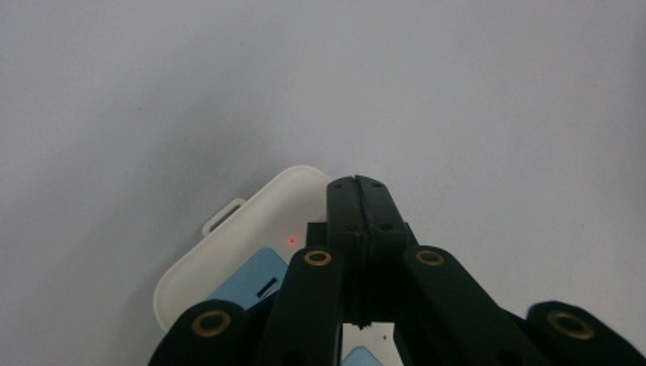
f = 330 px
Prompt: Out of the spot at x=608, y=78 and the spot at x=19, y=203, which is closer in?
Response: spot at x=19, y=203

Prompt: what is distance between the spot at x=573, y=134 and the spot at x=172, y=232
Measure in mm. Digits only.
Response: 203

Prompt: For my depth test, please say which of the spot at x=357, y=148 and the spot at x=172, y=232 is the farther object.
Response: spot at x=357, y=148

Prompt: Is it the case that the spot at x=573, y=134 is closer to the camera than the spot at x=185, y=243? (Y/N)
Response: N

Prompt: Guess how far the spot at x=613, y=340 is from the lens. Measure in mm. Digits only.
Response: 53

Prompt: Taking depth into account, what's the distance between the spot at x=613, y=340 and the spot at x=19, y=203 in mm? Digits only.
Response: 181

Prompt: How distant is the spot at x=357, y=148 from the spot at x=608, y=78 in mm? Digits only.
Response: 159

